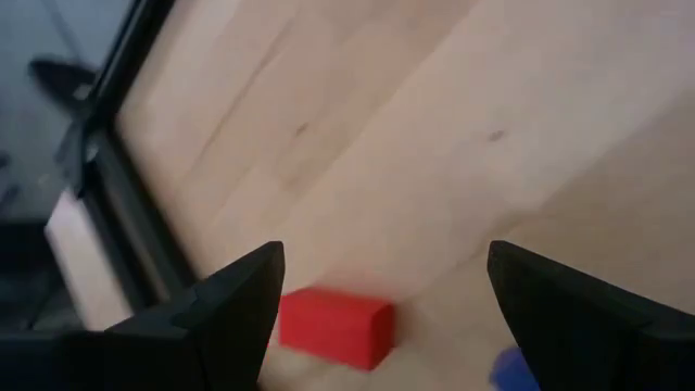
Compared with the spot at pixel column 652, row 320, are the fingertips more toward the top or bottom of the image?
top

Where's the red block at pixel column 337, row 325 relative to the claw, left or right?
left

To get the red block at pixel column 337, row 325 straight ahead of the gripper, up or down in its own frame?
down

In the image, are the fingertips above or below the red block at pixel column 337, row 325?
above

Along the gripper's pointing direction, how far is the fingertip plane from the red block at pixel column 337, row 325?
5.3 cm

